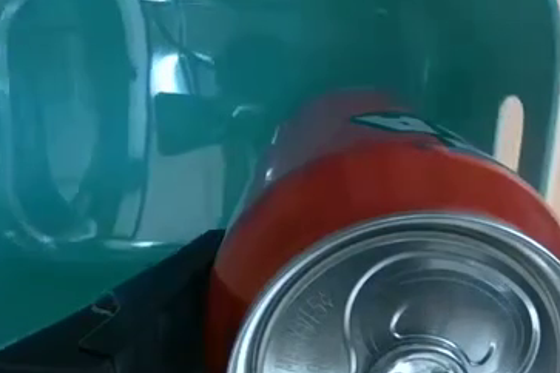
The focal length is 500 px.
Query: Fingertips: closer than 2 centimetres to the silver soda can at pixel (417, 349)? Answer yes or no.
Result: No.
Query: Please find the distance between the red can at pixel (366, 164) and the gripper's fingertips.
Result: 37 millimetres.
